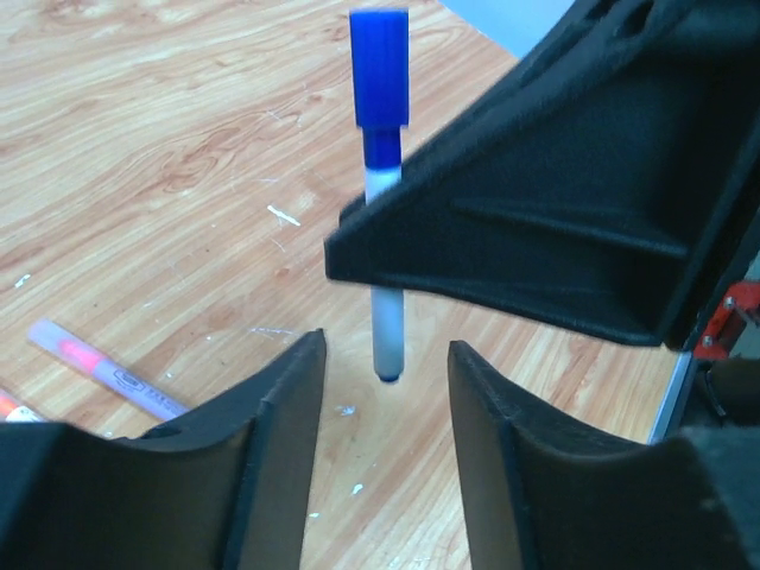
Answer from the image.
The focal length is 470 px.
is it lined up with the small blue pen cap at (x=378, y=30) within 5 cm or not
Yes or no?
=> no
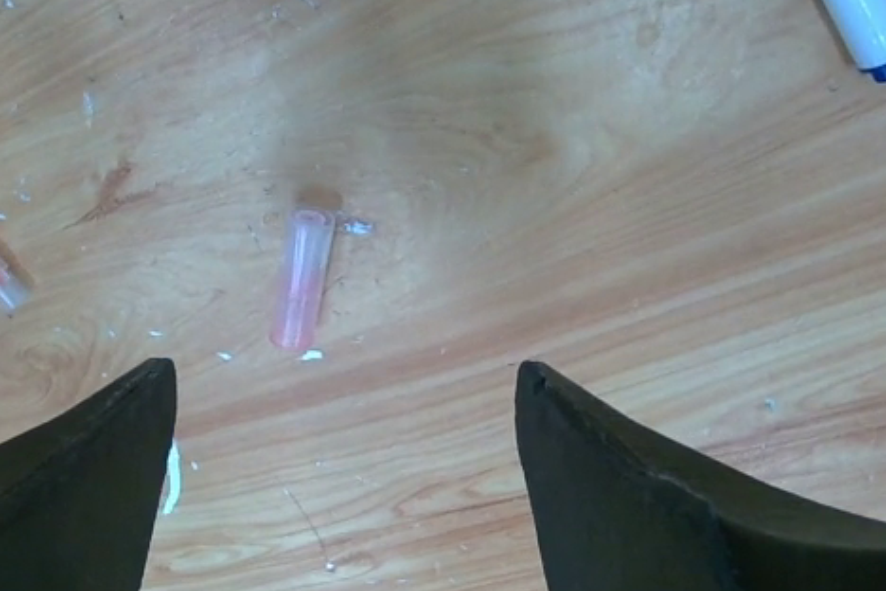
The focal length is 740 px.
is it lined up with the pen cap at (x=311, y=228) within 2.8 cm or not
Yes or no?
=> yes
